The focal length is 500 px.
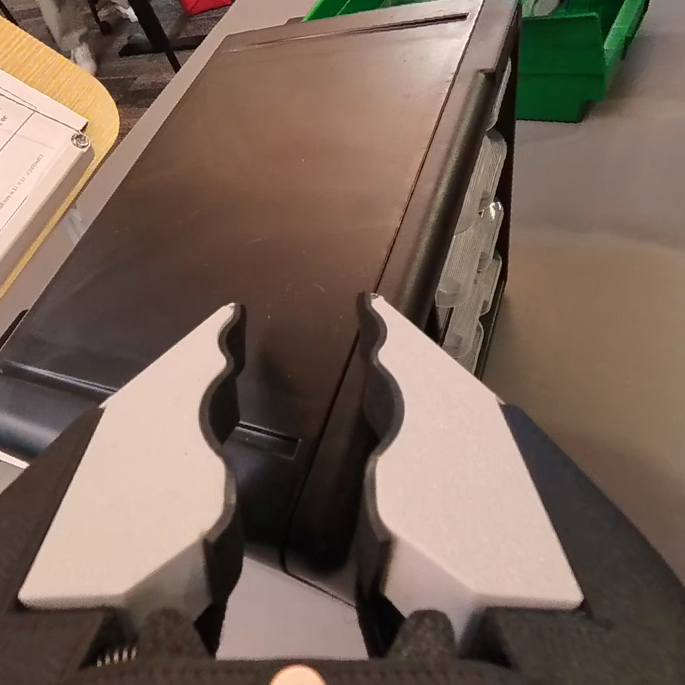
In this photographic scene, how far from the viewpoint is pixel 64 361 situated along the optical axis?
0.170 meters

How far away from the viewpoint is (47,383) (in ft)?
0.547

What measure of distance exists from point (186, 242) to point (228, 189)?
3.0 cm

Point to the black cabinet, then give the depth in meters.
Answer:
(286,162), 0.204 meters

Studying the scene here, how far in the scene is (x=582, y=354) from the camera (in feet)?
1.195

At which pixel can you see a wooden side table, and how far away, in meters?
(95,98), 0.384 meters

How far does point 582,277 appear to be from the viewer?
39.9cm

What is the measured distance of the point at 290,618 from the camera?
31.0 centimetres

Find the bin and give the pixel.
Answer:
(606,21)

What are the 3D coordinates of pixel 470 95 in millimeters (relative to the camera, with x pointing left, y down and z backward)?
(-48, -96, -200)

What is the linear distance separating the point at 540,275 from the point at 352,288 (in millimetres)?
291

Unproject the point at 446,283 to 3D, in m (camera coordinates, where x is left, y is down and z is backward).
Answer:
(-0.043, -0.025, -0.218)

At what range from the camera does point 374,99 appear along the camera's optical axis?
212mm

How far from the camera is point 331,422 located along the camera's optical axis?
13.8 cm

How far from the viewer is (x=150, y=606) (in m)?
0.061

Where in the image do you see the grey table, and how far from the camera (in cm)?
(669, 277), 38.2 cm
